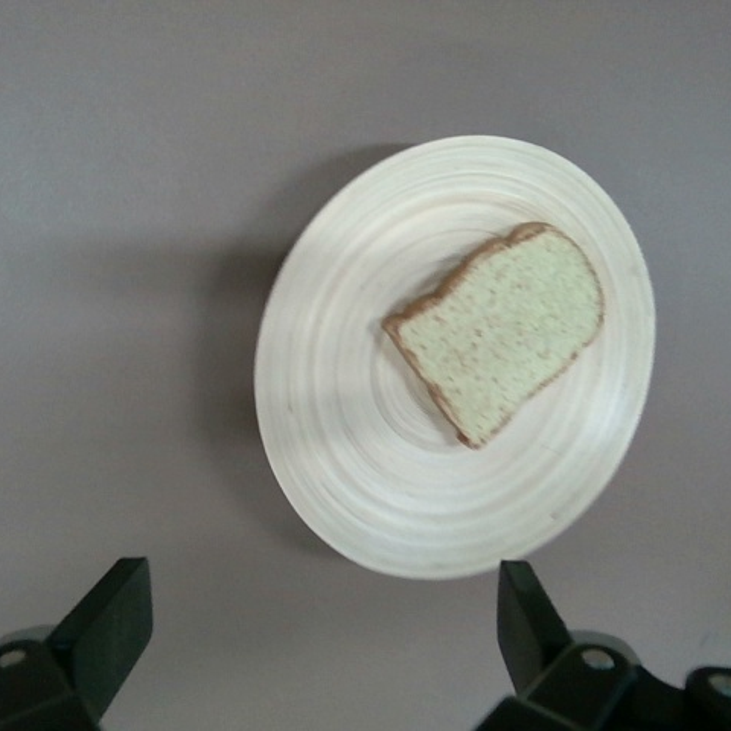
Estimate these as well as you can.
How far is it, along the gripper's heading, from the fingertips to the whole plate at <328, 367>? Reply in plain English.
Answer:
The remaining forward travel before the fingers are even with the whole plate at <328, 367> is 22.5 centimeters.
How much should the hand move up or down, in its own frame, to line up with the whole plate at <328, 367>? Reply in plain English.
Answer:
In the gripper frame, the vertical correction needed to align with the whole plate at <328, 367> is 4.5 centimeters up.
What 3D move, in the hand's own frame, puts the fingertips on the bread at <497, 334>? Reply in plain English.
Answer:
The hand-frame displacement from the fingertips to the bread at <497, 334> is 10.4 centimeters to the right, 6.7 centimeters up and 25.4 centimeters forward.
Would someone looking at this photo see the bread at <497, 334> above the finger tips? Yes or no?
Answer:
Yes.
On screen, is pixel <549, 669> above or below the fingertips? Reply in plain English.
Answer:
Pixel <549, 669> appears below the fingertips in the photo.
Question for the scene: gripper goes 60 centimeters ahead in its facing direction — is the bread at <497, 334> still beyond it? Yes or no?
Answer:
No.
